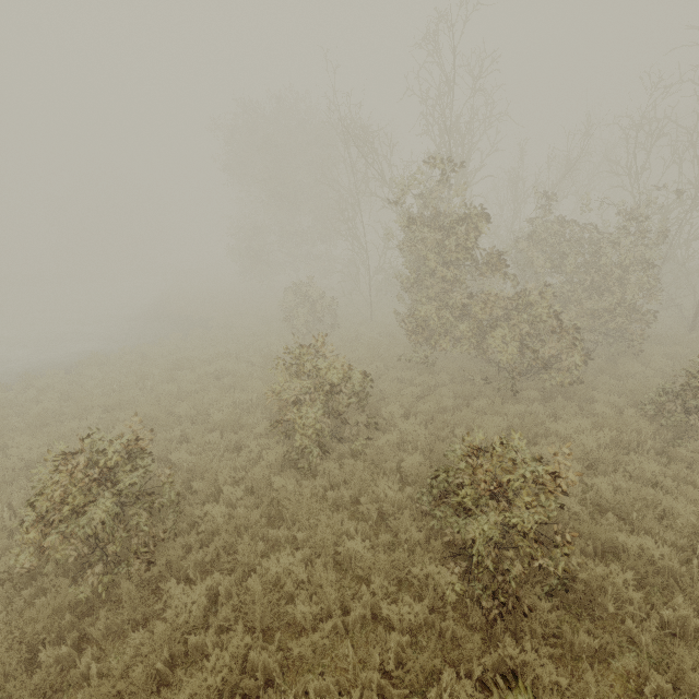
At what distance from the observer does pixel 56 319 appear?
2717cm

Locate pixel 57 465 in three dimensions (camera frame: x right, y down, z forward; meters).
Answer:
(-4.13, 1.64, 4.94)

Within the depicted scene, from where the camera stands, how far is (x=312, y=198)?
26.7 metres

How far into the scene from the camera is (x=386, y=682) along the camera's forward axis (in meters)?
3.72

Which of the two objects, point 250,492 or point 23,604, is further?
point 250,492

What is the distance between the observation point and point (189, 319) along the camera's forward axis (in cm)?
2369

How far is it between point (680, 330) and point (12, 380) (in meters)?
27.4

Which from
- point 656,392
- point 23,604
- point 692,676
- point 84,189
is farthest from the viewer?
point 84,189

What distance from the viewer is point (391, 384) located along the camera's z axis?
10789 mm

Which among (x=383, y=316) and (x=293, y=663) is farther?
(x=383, y=316)

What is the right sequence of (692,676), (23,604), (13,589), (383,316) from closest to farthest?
(692,676)
(23,604)
(13,589)
(383,316)

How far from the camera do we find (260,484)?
22.5ft

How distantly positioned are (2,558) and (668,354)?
1810 centimetres

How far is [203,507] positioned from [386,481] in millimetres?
3460

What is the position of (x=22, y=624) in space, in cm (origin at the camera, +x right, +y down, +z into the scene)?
(-391, 328, 418)

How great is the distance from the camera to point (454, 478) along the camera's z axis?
4938 millimetres

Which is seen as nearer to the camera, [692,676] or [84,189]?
[692,676]

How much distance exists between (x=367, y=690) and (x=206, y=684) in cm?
165

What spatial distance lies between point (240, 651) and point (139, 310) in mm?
29504

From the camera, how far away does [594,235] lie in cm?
1158
